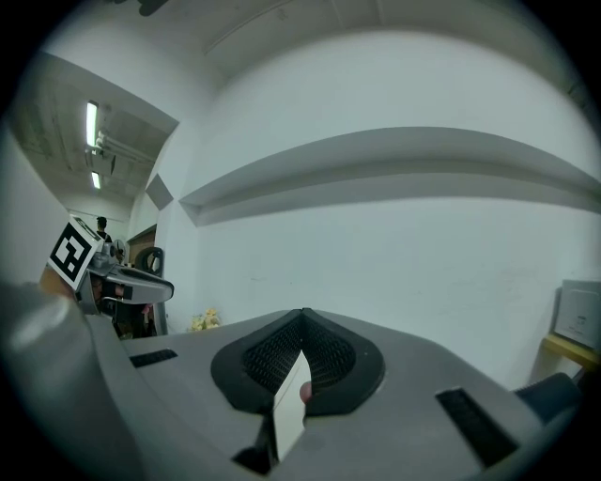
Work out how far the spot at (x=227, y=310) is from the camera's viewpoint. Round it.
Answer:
Depth: 63 cm.
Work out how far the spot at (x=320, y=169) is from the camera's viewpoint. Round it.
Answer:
Depth: 51 cm.
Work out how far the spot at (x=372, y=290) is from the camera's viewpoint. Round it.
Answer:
Depth: 40 cm.
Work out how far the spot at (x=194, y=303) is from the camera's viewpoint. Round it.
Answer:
Depth: 77 cm.
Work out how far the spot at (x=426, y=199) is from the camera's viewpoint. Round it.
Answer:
Depth: 36 cm.
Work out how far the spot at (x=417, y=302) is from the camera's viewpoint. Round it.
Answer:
Depth: 33 cm.
